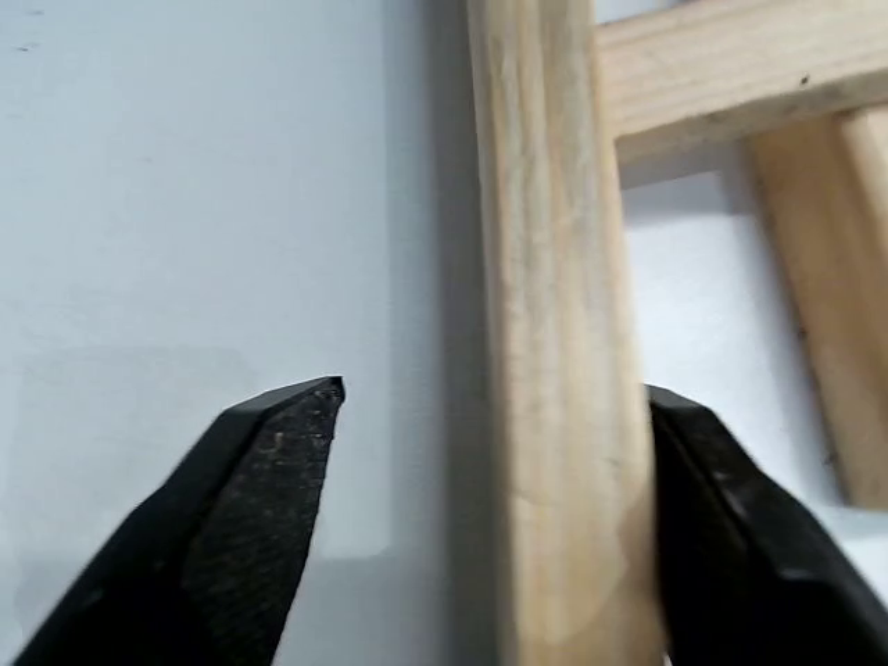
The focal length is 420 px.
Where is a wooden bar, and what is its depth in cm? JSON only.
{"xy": [577, 586], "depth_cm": 6.5}
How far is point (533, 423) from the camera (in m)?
0.070
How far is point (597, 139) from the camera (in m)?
0.078
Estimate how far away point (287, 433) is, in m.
0.075
